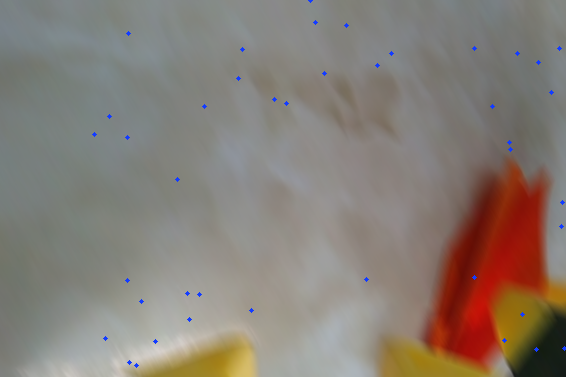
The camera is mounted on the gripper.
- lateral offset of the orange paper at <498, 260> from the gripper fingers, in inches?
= right by 4.5
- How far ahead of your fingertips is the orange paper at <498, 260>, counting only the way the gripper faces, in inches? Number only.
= 5.6
